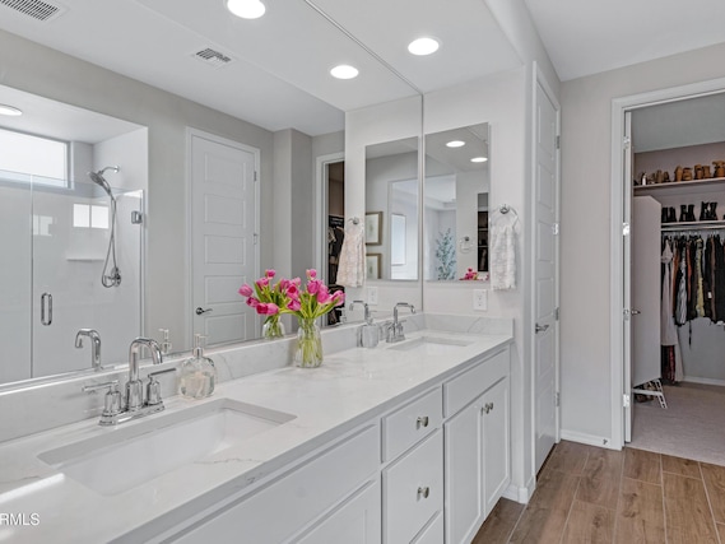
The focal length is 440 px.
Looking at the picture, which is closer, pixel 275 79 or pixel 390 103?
pixel 275 79

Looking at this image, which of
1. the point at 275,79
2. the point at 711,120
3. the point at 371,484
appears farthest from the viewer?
the point at 711,120

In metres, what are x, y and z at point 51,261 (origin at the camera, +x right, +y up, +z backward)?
(-0.72, 0.02, -1.02)

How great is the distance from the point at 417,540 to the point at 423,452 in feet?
0.92

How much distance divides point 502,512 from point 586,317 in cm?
152

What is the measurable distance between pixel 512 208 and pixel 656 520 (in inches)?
67.7

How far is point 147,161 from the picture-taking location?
1259mm

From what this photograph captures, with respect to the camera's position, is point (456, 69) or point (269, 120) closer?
point (269, 120)

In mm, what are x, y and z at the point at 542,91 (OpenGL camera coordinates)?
(1093, 1102, -2716)

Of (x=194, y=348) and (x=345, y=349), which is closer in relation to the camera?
(x=194, y=348)

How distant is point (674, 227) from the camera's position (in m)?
4.61

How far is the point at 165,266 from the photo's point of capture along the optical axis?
1306 mm

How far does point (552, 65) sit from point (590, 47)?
10.0 inches

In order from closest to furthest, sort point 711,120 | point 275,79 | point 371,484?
point 371,484 → point 275,79 → point 711,120

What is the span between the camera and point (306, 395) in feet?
4.33

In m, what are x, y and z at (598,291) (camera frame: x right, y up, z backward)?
(1.64, -0.13, -3.11)

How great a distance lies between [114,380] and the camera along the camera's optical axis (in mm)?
1132

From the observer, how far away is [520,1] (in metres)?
2.28

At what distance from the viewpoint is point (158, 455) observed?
108 centimetres

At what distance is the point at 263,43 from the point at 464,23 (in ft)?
2.90

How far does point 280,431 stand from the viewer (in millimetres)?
1021

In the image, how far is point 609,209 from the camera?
10.0 ft

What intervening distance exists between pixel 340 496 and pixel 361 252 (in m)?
1.35
